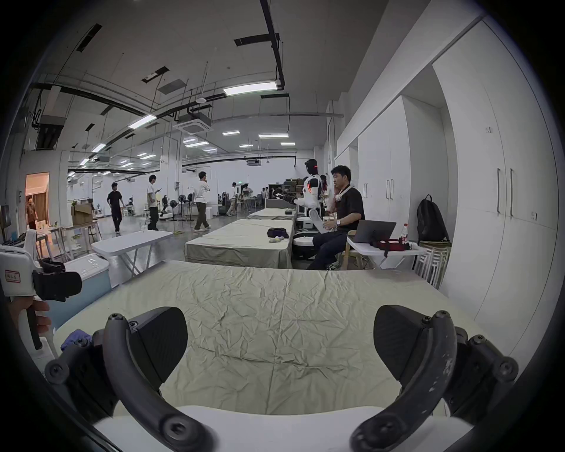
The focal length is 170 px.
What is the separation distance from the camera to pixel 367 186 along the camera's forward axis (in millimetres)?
2695

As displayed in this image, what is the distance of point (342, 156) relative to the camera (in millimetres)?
4399

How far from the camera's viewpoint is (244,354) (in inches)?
17.63

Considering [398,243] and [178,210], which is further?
[178,210]

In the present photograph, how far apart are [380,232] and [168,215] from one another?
306.76 inches

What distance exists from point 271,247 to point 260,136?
19.331 feet

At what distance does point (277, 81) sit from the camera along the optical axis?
102.78 inches

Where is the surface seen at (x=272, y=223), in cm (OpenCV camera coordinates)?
(-17.6, -4.7, 292.6)

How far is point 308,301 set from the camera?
76.8 cm

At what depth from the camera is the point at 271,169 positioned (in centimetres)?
768.7

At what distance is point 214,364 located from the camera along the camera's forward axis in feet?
1.259

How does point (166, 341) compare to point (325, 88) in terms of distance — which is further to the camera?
point (325, 88)

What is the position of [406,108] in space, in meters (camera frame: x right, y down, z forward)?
(1.431, -1.373, 1.253)

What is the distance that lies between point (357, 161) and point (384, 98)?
2080 mm

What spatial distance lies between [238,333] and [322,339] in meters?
0.317

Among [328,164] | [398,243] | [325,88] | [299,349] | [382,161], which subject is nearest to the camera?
[299,349]

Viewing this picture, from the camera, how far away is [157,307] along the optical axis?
59.8cm

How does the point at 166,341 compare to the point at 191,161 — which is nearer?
the point at 166,341

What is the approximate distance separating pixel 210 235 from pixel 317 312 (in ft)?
5.784

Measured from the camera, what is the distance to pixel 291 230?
250.7 centimetres

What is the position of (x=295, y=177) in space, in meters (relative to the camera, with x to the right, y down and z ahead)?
(0.570, -2.299, 7.672)

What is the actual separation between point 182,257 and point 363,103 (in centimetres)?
451.8

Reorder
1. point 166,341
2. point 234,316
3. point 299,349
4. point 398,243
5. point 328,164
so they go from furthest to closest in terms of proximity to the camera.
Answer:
1. point 328,164
2. point 398,243
3. point 234,316
4. point 299,349
5. point 166,341
